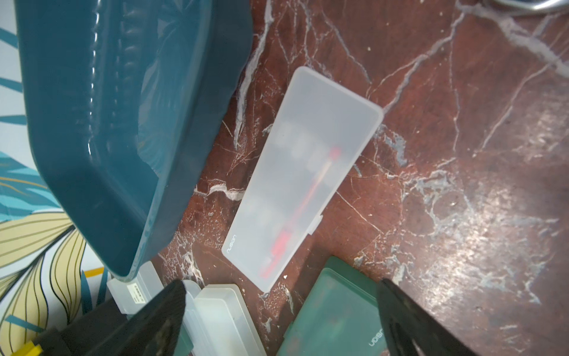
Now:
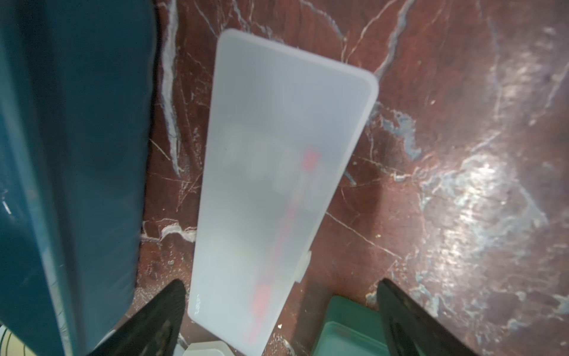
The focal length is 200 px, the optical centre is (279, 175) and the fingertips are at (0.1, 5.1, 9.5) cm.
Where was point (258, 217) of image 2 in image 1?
[288, 187]
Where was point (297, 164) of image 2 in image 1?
[324, 155]
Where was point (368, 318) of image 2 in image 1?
[355, 274]
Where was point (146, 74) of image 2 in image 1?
[237, 78]
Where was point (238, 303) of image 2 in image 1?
[260, 248]
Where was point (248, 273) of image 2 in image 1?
[272, 227]
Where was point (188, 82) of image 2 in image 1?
[261, 86]
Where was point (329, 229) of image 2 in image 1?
[337, 205]
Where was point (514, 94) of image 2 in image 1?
[465, 136]
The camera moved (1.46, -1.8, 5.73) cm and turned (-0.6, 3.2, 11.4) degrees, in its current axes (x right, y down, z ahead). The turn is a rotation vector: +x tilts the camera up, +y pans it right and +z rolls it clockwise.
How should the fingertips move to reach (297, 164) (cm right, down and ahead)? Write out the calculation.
Same point in image 1: (324, 155)
Lens distortion: small
Without the rotation = (324, 155) rotated by (0.6, -3.2, -11.4) degrees = (308, 146)
Disparity in y = 146 - 164 = -18 px
Pixels from centre = 146 - 175 = -29 px
Depth = (focal length * move down - pixels from centre * move ahead) / disparity = (200 * (-1.8) - (-29) * 5.73) / (-18) = (-360 - (-166.17)) / (-18) = -193.83 / (-18) = 10.8 cm
Right of the camera = (x - centre x) * depth / focal length = (297 - 279) * 10.8 / 200 = 1.0 cm
Down from the camera = (y - centre y) * depth / focal length = (164 - 175) * 10.8 / 200 = -0.6 cm
From the fingertips = (right, down, depth) - fingertips = (1.0, -0.6, 10.8) - (0.1, 5.1, 9.5) = (0.9, -5.7, 1.3) cm
Would the fingertips close on that exact spot? no
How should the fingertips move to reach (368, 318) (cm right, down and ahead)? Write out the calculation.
Same point in image 1: (355, 274)
Lens distortion: small
Without the rotation = (355, 274) rotated by (0.6, -3.2, -11.4) degrees = (359, 254)
Disparity in y = 254 - 318 = -64 px
Pixels from centre = 254 - 175 = 79 px
Depth = (focal length * move down - pixels from centre * move ahead) / disparity = (200 * (-1.8) - 79 * 5.73) / (-64) = (-360 - 452.67) / (-64) = -812.67 / (-64) = 12.7 cm
Right of the camera ~ 5.7 cm
Down from the camera ~ 8.5 cm
From the fingertips = (right, down, depth) - fingertips = (5.7, 8.5, 12.7) - (0.1, 5.1, 9.5) = (5.6, 3.4, 3.2) cm
Would the fingertips close on that exact spot? no
